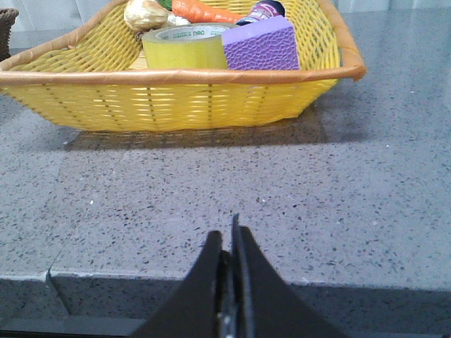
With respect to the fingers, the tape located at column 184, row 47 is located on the left.
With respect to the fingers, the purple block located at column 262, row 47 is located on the right.
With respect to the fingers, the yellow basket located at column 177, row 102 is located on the left.
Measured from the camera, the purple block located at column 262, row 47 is 29 cm away.
